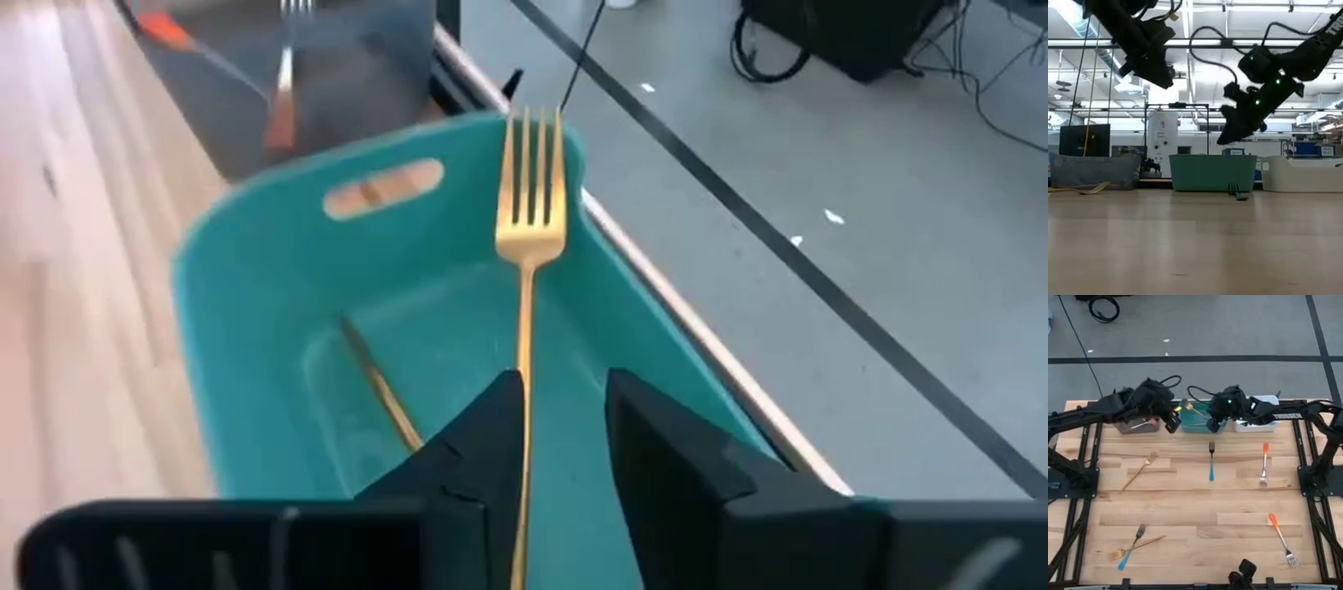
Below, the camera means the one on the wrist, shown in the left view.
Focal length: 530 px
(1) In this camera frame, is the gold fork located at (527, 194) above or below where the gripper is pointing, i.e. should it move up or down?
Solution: For the jaws to point directly at the gold fork located at (527, 194), the camera frame direction is up.
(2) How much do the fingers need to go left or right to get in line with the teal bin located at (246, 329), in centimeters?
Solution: The off-center distance of the teal bin located at (246, 329) from the gripper centerline is 10.6cm to the left.
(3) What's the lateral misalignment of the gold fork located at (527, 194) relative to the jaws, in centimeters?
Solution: The lateral shift required before the jaws line up with the gold fork located at (527, 194) is 0.8cm to the left.
